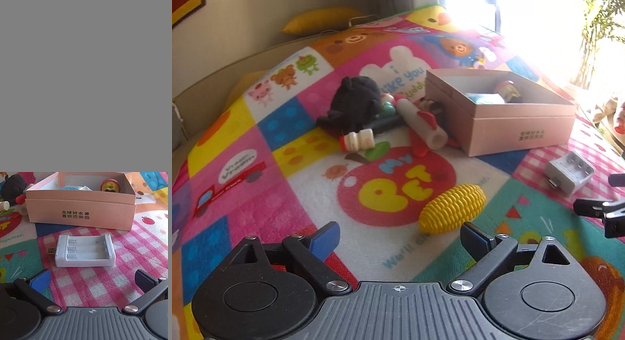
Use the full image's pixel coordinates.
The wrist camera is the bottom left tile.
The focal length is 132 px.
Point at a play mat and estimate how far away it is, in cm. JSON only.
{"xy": [161, 229], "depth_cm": 24.4}
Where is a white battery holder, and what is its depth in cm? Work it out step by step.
Location: (85, 250)
Edge pixels: (55, 251), (114, 250)
Apparent span = √((114 − 55)² + (251 − 250)²) = 59 px
Actual span ≈ 7.5 cm
Distance = focal length × actual span / apparent span = 132 × 7.5 / 59 = 16.8 cm
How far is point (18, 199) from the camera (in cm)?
24.8
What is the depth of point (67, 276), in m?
0.155
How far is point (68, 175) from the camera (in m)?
0.359
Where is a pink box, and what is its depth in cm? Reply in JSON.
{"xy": [82, 213], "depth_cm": 22.2}
